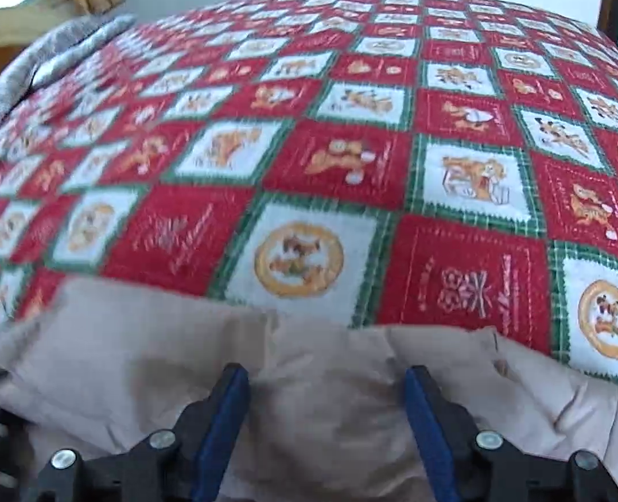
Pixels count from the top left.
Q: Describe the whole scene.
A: A red, white and green checked cover with small printed pictures is spread over what looks like a bed. In front of it is a wrinkled beige cloth, with the gripper's two blue and black fingers against it. A grey patterned piece of bedding lies at the upper left.
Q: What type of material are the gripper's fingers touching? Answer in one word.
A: Fabric
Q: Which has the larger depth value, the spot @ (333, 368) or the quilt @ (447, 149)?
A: the quilt
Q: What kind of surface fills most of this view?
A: It looks like a bed covered with a patterned, patchwork-style cloth.
